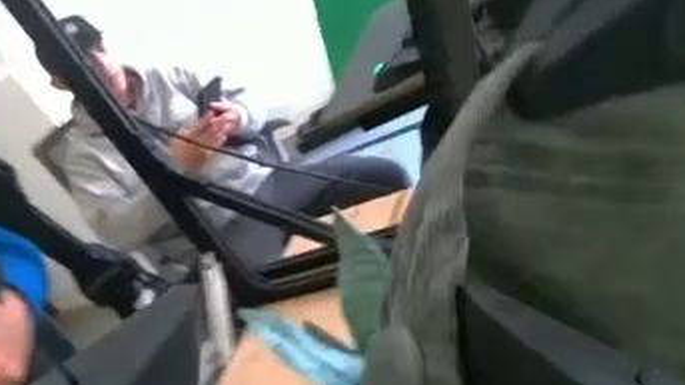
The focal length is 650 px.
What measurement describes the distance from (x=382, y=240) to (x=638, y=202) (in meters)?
0.719

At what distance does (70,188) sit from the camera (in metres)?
1.772

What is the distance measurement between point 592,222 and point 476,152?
0.030 metres

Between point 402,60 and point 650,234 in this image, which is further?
point 402,60

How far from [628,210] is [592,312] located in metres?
0.025

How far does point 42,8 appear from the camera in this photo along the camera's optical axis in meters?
0.729

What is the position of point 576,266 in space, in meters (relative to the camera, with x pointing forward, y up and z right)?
(0.145, -0.016, 0.050)

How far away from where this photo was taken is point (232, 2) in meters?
3.440

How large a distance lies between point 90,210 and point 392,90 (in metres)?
0.955

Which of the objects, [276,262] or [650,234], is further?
[276,262]

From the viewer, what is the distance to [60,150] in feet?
5.866

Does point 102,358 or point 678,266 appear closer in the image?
point 102,358

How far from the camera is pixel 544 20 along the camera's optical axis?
0.158 m

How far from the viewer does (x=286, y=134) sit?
202.1cm

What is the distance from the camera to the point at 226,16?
3.428 metres

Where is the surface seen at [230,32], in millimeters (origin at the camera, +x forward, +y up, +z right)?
(3442, 860, -610)

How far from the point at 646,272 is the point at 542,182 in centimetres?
2.9

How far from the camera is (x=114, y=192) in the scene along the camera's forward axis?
1722 millimetres

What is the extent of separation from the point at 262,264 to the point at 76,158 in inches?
41.17

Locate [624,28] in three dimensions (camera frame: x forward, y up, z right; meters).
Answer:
(0.151, 0.037, 0.062)

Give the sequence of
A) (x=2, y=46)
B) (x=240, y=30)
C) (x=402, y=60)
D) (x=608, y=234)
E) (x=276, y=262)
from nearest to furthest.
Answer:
(x=608, y=234)
(x=276, y=262)
(x=402, y=60)
(x=2, y=46)
(x=240, y=30)

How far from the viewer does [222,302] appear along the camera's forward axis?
34.78 inches

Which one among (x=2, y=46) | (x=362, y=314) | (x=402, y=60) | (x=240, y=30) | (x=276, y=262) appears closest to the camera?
(x=362, y=314)
